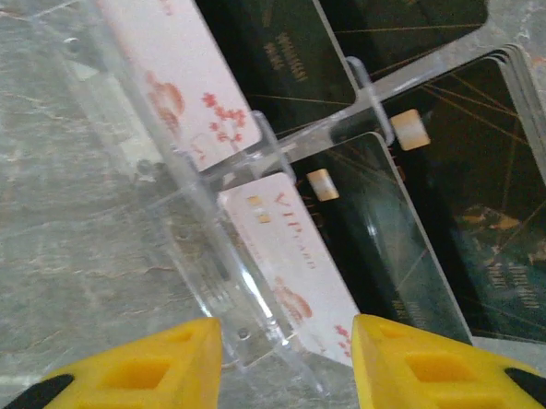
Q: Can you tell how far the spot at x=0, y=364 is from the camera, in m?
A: Its depth is about 0.169m.
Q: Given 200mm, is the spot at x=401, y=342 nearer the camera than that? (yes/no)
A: yes
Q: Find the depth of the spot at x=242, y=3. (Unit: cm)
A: About 10.3cm.
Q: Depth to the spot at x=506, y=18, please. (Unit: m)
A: 0.211m or so.
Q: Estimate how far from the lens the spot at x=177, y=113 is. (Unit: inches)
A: About 5.3in.
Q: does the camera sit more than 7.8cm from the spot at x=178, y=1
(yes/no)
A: yes
